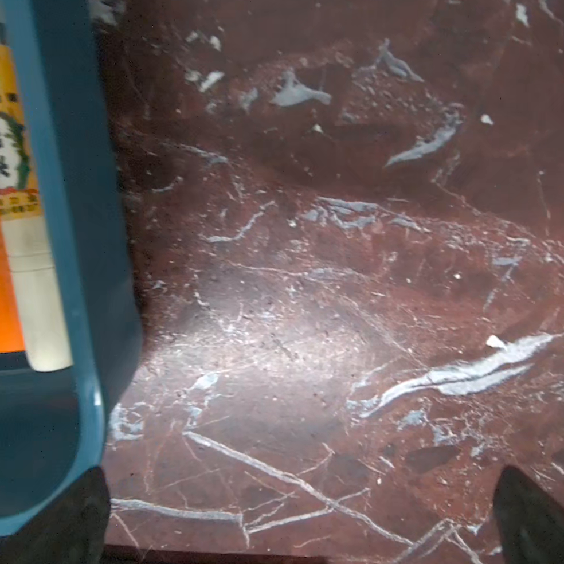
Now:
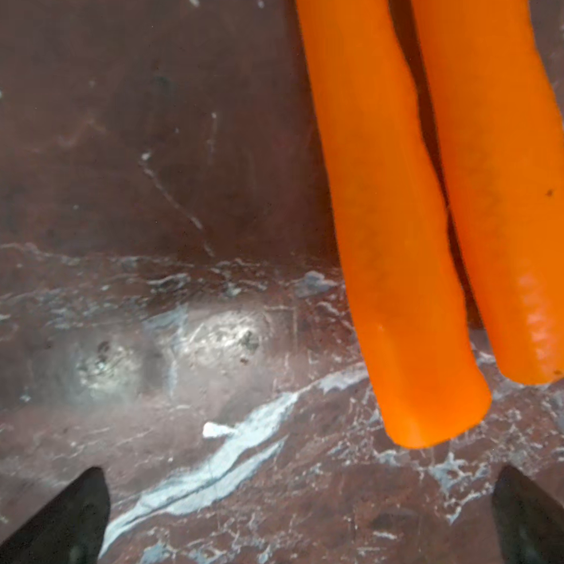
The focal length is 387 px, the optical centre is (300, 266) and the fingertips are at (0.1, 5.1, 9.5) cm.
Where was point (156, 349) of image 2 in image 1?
[491, 277]
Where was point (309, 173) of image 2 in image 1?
out of view
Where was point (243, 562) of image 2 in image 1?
[461, 449]
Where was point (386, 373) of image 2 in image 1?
out of view
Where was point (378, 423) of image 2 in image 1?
out of view
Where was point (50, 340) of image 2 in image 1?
[441, 251]
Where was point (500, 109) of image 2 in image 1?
out of view
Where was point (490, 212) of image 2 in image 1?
out of view
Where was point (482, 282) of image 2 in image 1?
out of view
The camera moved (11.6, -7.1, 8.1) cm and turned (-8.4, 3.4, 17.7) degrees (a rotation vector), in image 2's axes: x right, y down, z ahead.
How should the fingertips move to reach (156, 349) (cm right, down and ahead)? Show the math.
Match in image 1: (491, 277)
Lens distortion: small
Corrected for the turn = (491, 277) rotated by (8.4, -3.4, -17.7) degrees = (452, 167)
Parallax in x = 452 - 156 = 296 px
Pixels from centre = 452 - 300 = 152 px
Depth = (focal length · move right - pixels from centre · move ahead) / parallax = (387 · 11.6 - 152 · 8.1) / 296 = (4489.2 - 1231.2) / 296 = 3258 / 296 = 11.0 cm
Right of the camera ≈ -4.1 cm
Down from the camera ≈ 2.2 cm
From the fingertips = (right, down, depth) - fingertips = (-4.1, 2.2, 11.0) - (0.1, 5.1, 9.5) = (-4.2, -2.9, 1.5) cm
Between the fingers? no
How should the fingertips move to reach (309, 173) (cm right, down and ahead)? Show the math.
Match in image 1: out of view, so can't triangulate
Estimated depth ≈ 9.8 cm
Right of the camera ≈ 0.2 cm
Down from the camera ≈ -2.2 cm
From the fingertips = (right, down, depth) - fingertips = (0.2, -2.2, 9.8) - (0.1, 5.1, 9.5) = (0.1, -7.3, 0.3) cm
Between the fingers? no
